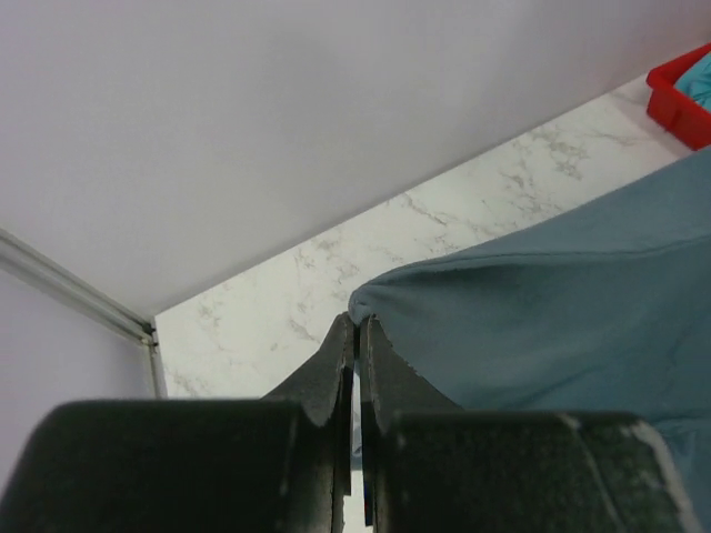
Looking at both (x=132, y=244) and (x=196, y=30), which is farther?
(x=132, y=244)

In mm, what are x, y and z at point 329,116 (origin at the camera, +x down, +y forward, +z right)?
(-208, 593, -45)

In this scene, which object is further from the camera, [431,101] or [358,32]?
[431,101]

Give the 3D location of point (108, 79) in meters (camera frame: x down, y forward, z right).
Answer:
(-0.198, 0.452, -0.266)

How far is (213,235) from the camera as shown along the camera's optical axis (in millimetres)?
677

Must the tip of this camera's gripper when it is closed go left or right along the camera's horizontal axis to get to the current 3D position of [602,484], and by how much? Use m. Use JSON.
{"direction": "right", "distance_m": 0.018}

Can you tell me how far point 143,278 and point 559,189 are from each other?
0.678 m

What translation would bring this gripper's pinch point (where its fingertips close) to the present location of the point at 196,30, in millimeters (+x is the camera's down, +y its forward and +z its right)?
(-267, 300, -171)

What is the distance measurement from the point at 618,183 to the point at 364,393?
29.04 inches

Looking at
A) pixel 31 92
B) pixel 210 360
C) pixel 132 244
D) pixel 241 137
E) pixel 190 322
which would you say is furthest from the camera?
pixel 190 322

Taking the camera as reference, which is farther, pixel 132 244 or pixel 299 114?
pixel 132 244

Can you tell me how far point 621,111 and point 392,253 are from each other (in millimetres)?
476

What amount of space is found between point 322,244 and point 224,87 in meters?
0.308

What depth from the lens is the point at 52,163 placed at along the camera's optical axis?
0.495 meters

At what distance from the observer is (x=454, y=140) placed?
72.3cm

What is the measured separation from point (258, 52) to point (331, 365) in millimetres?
490

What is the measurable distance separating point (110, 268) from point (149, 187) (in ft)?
0.535

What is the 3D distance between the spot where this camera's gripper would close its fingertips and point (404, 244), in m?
0.566

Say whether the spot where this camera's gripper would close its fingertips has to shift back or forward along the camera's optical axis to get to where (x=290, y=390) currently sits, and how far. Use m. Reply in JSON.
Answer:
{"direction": "back", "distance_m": 0.067}

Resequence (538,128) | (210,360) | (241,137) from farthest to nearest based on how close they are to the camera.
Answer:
(538,128) > (210,360) > (241,137)

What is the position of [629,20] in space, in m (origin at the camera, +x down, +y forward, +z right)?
(-0.387, 0.672, 0.417)

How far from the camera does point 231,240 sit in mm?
699

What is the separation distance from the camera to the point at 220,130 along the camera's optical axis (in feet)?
1.791

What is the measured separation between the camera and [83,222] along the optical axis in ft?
1.861

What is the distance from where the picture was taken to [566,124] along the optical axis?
2.501 ft

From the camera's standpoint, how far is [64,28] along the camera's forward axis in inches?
15.97

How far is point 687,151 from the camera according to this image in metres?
0.682
